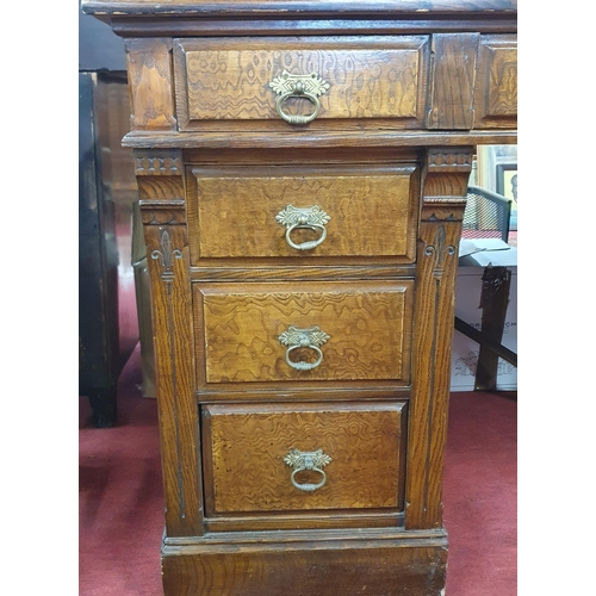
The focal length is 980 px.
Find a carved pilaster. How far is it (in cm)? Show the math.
Location: (171, 333)
Edge pixels: (160, 150), (185, 533)
Size in the image = sqrt((185 - 160)^2 + (533 - 150)^2) = 384 px
Real size ≈ 54.2 cm
Depth = focal length * real size / size in the image = 980 * 54.2 / 384 = 138.3 cm
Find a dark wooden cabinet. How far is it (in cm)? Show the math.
Location: (95, 264)
Edge pixels: (88, 73), (103, 426)
Size in the image = sqrt((103 - 88)^2 + (426 - 73)^2) = 353 px
Real size ≈ 67.2 cm
Depth = focal length * real size / size in the image = 980 * 67.2 / 353 = 186.6 cm
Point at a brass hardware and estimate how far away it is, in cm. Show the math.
Location: (298, 91)
Edge pixels: (278, 98), (328, 87)
Size in the image = sqrt((328 - 278)^2 + (98 - 87)^2) = 51 px
Real size ≈ 6.7 cm
Depth = focal length * real size / size in the image = 980 * 6.7 / 51 = 128.7 cm
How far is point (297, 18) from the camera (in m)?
1.28
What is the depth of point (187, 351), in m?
1.40
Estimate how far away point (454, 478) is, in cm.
183.1
